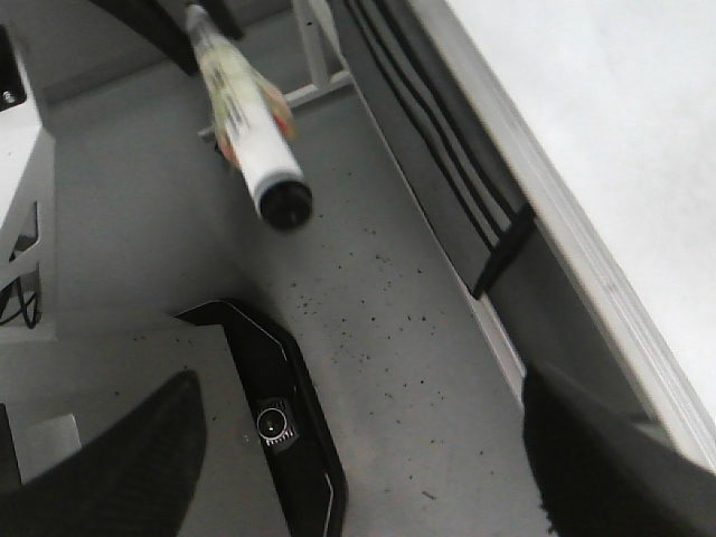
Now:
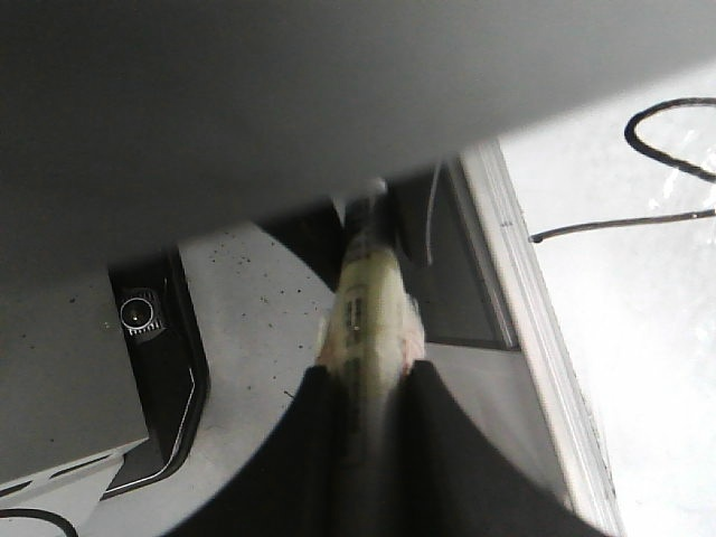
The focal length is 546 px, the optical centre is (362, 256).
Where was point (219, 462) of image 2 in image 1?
out of view
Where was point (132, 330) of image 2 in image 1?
[269, 441]
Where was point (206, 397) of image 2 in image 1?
[346, 505]
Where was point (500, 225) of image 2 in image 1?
[602, 294]
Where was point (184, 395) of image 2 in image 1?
[324, 506]
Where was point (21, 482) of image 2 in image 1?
out of view
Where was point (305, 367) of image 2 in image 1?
[440, 463]
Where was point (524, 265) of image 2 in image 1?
[637, 332]
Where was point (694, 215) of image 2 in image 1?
out of view
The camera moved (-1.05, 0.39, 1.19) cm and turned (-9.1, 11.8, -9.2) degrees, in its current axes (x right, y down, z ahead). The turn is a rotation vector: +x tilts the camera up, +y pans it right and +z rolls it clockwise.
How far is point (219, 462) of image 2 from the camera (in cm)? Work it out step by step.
Same point in image 1: out of view, so can't triangulate
Estimated depth ≈ 101.5 cm
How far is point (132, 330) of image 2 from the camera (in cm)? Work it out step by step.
Same point in image 1: (269, 441)
Lens distortion: small
Corrected for the turn = (269, 441) rotated by (9.1, -11.8, 9.2) degrees = (131, 330)
Disparity in x = 131 - 132 = -1 px, too small to triangulate
Estimated depth ≈ 83.8 cm
